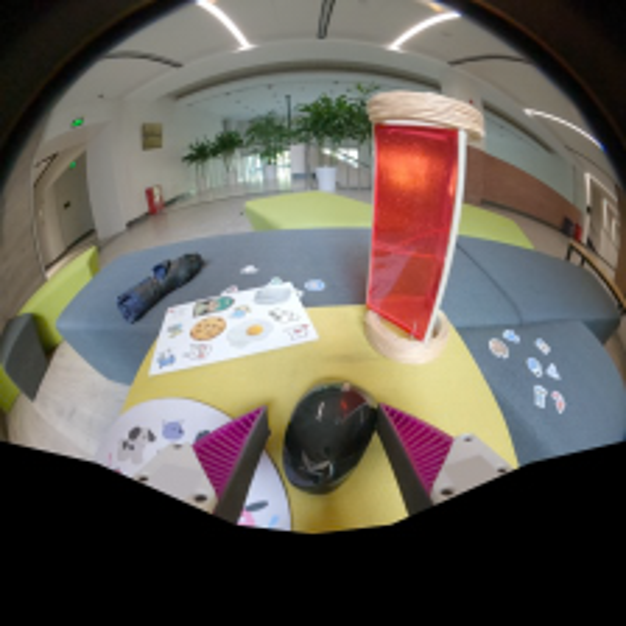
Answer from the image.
### How far away from the viewer does point (314, 266) sit? No need to be exact.
0.53 m

### Estimate depth: point (423, 155). No need to be exact.
0.14 m

### Which is closer to where the photo was taken from, the tall red lamp-like cylinder at pixel (415, 224) or point (266, 367)?
the tall red lamp-like cylinder at pixel (415, 224)

### Find the distance between point (328, 303) and the camera. No need to be exact.
0.41 m

### If you measured from the camera, would point (401, 426) or point (135, 230) be closer?
point (401, 426)

### Give me the range from the camera to point (141, 420). No need to be exact.
0.18 m

### Using depth, how far is point (401, 426) from the tall red lamp-like cylinder at pixel (415, 224)? No need to be exact.
0.16 m

